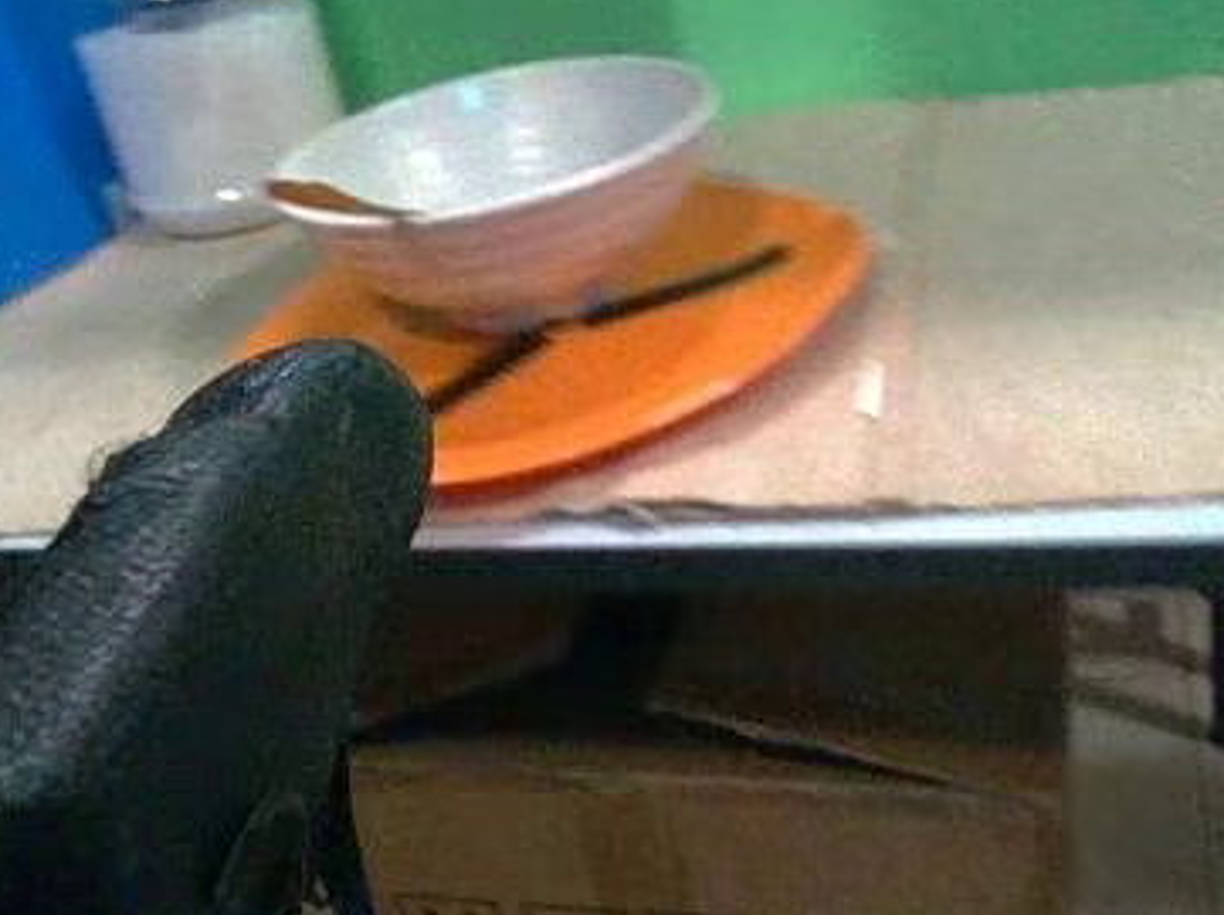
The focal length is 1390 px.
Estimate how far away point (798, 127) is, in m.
0.65
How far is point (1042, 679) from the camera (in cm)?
56.6
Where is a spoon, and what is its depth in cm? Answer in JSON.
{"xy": [317, 194], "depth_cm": 47.4}
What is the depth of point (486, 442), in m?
0.42
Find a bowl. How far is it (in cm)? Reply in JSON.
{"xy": [537, 221], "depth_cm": 43.5}
